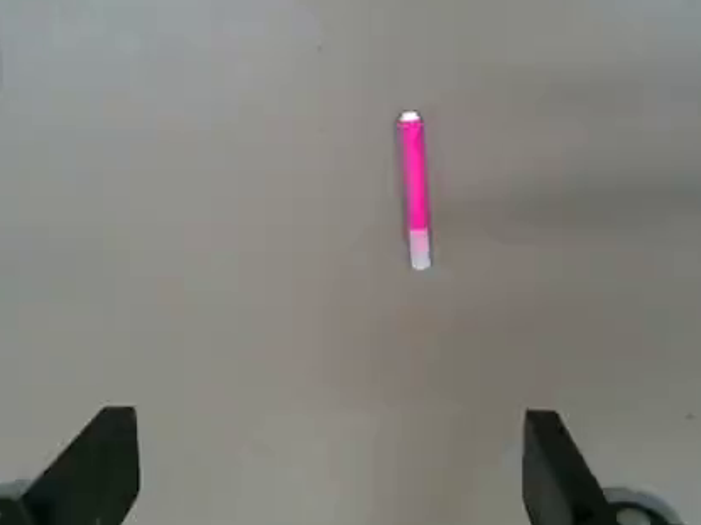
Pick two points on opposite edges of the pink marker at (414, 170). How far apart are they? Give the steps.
Actual size ≈ 13.3 cm
Edge pixels: (410, 111), (422, 268)
Size in pixels = √((422 − 410)² + (268 − 111)²) = 157 px
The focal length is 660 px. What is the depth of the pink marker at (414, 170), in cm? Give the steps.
Depth = focal length × actual size ÷ size in pixels = 660 × 13.3 ÷ 157 = 55.9 cm
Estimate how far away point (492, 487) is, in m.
0.620
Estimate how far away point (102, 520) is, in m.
0.124
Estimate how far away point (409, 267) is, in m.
0.568
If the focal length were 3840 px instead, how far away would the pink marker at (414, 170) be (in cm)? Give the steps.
Depth = focal length × actual size ÷ size in pixels = 3840 × 13.3 ÷ 157 = 325.3 cm
